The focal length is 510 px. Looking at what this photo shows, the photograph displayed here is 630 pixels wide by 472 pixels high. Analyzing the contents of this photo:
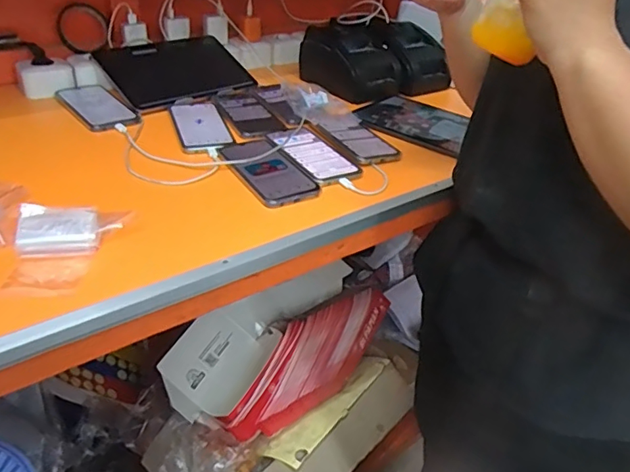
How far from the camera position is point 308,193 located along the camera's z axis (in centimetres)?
65.5

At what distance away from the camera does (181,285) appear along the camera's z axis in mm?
500

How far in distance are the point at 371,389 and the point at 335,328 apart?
154 mm

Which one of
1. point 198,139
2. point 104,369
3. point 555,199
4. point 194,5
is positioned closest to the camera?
point 555,199

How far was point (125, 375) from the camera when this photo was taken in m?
1.223

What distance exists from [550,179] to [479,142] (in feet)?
0.391

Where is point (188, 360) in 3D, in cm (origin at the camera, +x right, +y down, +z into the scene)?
(-25.0, 24.6, 100.5)

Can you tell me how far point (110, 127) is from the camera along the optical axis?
2.594 ft

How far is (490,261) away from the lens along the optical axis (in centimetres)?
58.7

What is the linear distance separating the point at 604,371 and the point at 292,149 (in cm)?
48.6

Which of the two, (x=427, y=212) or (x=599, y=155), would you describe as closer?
(x=599, y=155)

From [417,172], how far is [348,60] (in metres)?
0.337

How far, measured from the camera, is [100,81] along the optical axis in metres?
0.933

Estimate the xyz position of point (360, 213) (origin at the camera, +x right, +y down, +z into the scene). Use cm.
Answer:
(5.6, -2.7, 62.2)

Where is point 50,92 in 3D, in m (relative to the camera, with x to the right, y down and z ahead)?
(-0.459, -0.250, 0.886)

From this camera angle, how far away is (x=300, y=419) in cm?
98.4

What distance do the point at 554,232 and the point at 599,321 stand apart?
10.4cm

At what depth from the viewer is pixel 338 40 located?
3.328 feet

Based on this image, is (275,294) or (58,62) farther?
(275,294)

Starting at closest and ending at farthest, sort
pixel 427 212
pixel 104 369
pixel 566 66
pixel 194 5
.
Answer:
pixel 566 66
pixel 427 212
pixel 194 5
pixel 104 369

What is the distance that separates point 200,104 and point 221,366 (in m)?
0.520

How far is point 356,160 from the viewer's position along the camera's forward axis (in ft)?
2.453

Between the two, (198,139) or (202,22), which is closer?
(198,139)
